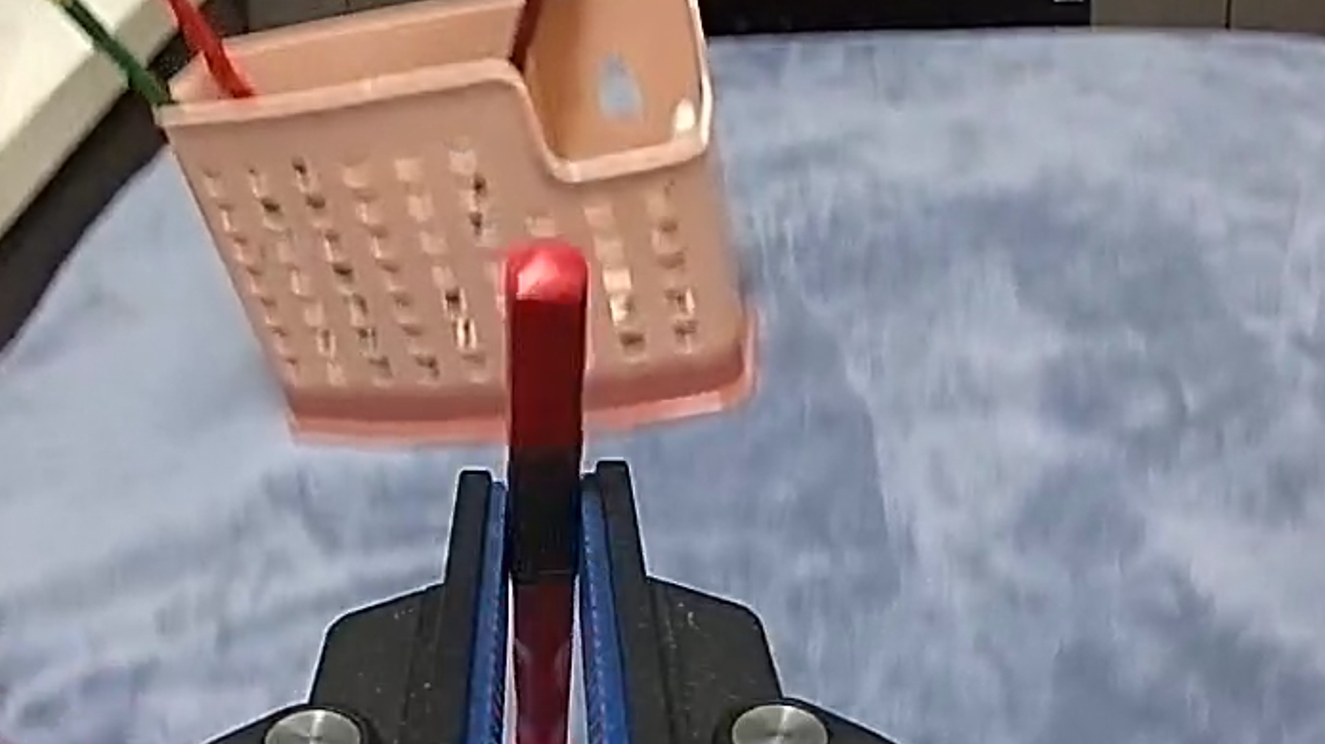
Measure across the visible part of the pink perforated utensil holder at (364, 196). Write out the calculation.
Actual size ~ 16.1 cm
Edges: (420, 4), (494, 438)
Size in pixels = sqrt((494 - 420)**2 + (438 - 4)**2) = 440 px
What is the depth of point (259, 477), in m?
0.44
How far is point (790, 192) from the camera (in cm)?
51.4
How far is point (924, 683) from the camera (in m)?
0.30
